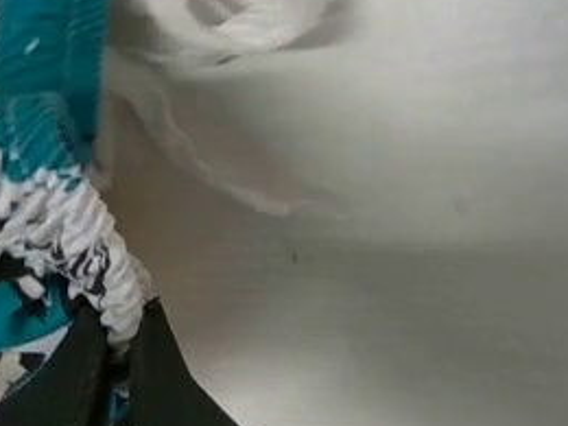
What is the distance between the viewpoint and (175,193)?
185mm

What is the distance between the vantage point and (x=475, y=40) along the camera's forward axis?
5.65 inches

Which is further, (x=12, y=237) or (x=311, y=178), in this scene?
(x=311, y=178)

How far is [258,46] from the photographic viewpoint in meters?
0.156

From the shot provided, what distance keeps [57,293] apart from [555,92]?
0.283 feet

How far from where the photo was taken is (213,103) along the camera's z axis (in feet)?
0.559

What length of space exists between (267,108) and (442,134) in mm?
33

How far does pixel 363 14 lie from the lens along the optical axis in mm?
149

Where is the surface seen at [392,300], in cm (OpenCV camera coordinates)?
(2.1, 1.7, 17.3)

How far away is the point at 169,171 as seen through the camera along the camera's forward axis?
183 millimetres

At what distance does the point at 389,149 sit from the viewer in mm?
159

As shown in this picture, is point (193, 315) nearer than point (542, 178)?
No

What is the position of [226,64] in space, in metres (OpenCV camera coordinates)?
(-0.011, -0.028, 0.165)

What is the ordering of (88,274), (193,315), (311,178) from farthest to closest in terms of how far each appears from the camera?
(193,315) → (311,178) → (88,274)

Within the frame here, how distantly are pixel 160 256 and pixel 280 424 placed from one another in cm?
4.9

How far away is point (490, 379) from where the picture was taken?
0.564ft

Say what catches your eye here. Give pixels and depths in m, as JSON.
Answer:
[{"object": "gathered elastic waistband", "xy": [92, 215], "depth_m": 0.134}]

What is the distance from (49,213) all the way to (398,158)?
0.064 meters
